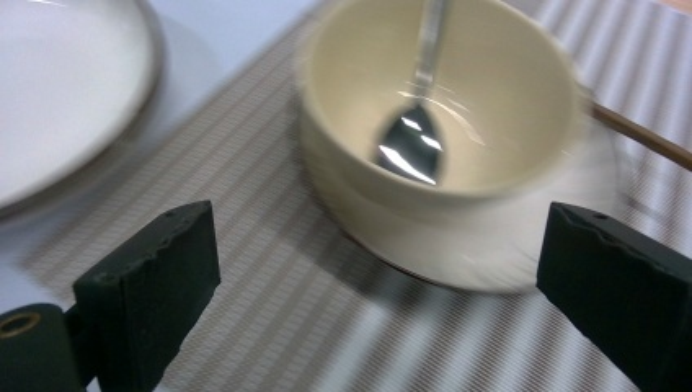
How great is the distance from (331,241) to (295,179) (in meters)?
0.043

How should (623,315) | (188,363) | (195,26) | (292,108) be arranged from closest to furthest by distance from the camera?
(623,315)
(188,363)
(292,108)
(195,26)

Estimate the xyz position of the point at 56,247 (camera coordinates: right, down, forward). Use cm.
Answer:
(-14.3, 2.6, 17.4)

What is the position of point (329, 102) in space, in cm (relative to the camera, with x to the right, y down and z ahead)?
(-0.8, -4.6, 17.6)

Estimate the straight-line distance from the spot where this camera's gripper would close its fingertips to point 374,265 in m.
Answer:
0.078

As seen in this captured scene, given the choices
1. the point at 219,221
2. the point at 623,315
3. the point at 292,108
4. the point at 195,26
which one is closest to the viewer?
the point at 623,315

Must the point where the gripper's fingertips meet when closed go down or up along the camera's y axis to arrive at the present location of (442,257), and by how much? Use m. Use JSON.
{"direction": "down", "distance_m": 0.025}

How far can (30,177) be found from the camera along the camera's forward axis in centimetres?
17.3

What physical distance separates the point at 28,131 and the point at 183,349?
144 mm

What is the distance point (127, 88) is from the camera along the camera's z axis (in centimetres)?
20.0

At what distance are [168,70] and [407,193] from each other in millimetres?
189

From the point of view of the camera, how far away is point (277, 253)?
18.3cm

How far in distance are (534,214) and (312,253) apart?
0.124 m

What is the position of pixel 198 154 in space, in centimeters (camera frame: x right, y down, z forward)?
(-8.5, -2.4, 20.5)

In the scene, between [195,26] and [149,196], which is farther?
[195,26]

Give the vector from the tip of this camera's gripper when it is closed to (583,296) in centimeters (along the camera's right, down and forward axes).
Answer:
(4.5, 1.6, -3.4)

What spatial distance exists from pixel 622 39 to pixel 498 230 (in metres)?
0.228

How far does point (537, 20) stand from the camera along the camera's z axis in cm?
29.0

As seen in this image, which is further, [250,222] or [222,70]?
[222,70]

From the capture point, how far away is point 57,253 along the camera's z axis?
173mm

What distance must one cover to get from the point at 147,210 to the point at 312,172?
92 millimetres

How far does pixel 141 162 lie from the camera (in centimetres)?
19.9

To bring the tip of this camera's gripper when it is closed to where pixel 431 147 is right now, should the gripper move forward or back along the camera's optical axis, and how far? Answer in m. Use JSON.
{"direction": "forward", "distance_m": 0.060}

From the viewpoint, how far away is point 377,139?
20.3cm

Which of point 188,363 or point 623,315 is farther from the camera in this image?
point 188,363

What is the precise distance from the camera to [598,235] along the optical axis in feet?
0.242

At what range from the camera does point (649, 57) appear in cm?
28.2
